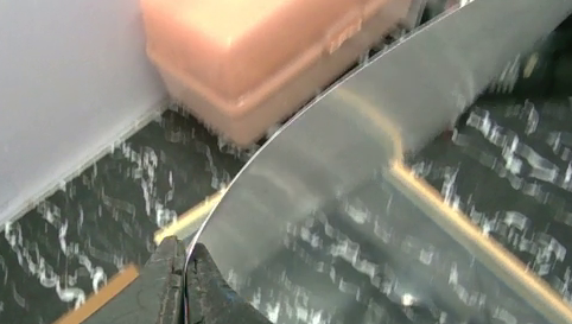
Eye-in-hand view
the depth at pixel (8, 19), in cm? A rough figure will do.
60 centimetres.
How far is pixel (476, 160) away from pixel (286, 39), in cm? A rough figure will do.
32 centimetres.
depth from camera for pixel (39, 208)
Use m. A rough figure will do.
0.74 metres.
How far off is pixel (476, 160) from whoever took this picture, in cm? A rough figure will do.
77 centimetres.
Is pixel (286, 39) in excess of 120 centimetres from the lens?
No.
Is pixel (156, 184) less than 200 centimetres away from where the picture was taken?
Yes.
